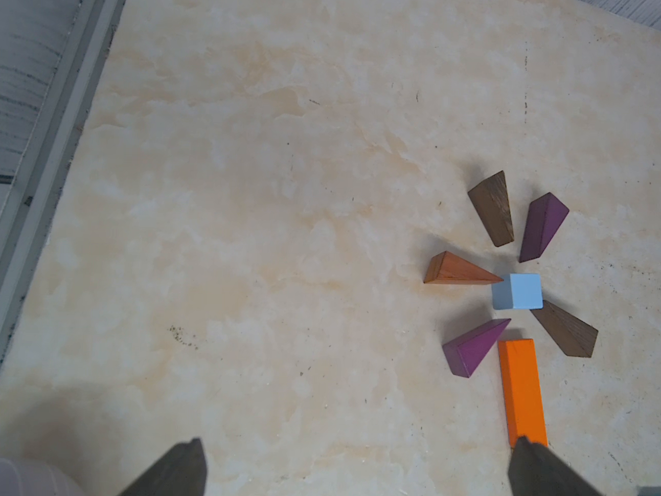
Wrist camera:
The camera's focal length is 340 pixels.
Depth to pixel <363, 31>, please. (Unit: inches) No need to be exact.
around 14 in
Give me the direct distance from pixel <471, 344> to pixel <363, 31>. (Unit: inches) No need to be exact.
around 12 in
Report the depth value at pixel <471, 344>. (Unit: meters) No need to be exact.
around 0.28 m
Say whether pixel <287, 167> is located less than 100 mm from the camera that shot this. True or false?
false
